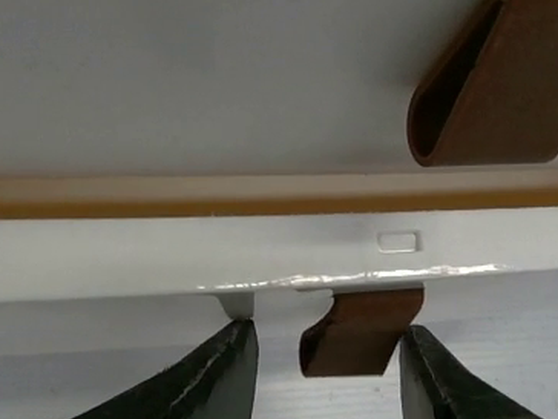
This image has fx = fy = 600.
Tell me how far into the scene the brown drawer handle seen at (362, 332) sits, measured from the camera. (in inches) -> Roughly 5.3 in.
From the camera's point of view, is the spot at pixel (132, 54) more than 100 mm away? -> No.
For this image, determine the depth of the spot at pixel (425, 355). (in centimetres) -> Estimated at 11.2 cm.
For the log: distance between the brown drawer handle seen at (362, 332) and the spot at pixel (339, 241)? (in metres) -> Approximately 0.032 m.
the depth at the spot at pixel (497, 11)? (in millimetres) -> It's roughly 65 mm from the lens.
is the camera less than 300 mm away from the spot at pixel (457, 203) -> Yes.
